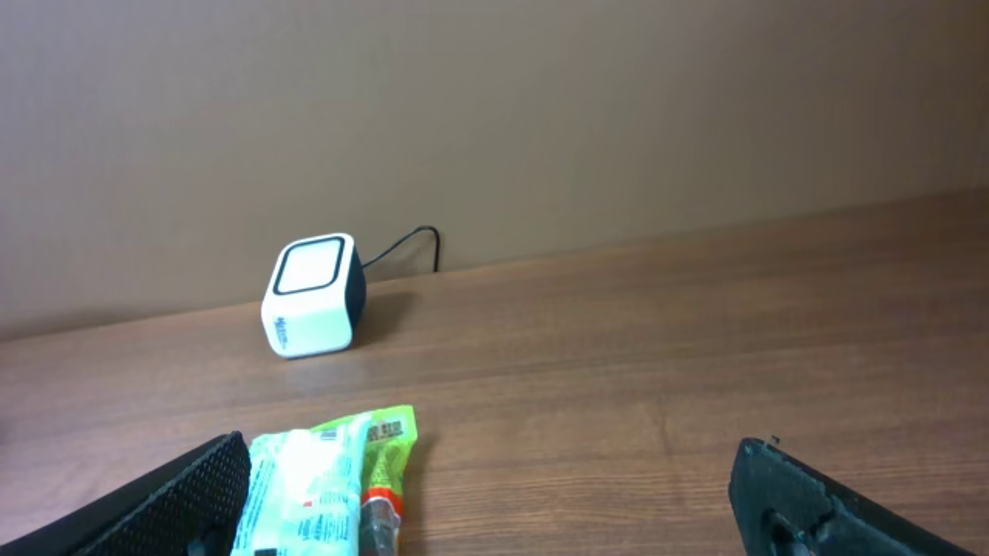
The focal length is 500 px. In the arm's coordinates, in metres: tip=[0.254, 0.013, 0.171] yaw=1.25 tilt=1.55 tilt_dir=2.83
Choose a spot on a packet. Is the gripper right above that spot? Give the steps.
Packet: at (393, 433)
Where the gripper would land: below the picture
Offset right in the picture ~ -0.100 m
Offset up in the picture ~ 0.193 m
Picture right, in the arm's axes = (cos(yaw), sin(yaw)) = (cos(1.25), sin(1.25)) = (0.315, 0.949)
Picture up, in the arm's axes = (-sin(yaw), cos(yaw)) = (-0.949, 0.315)
Move = offset right * picture right + offset up * picture up = -0.100 * (0.315, 0.949) + 0.193 * (-0.949, 0.315) = (-0.215, -0.034) m
Goal = tip + move = (0.254, 0.013) + (-0.215, -0.034) = (0.039, -0.021) m
Length of the move = sqrt((-0.215)**2 + (-0.034)**2) = 0.218 m
Lined up (within 0.02 m)? 0.218 >= 0.02, so no
